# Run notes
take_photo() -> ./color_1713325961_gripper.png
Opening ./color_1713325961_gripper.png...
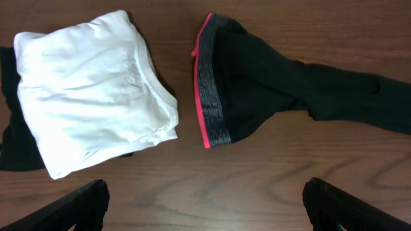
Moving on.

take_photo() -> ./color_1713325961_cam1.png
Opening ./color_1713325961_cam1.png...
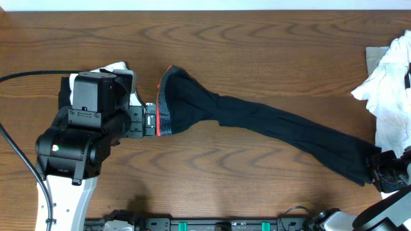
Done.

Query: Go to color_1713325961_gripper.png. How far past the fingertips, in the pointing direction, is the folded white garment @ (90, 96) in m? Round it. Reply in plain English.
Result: The along-axis distance from the fingertips to the folded white garment @ (90, 96) works out to 0.21m.
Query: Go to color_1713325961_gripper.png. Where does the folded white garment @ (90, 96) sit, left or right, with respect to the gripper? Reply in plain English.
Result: In the photo, the folded white garment @ (90, 96) is found to the left of the gripper.
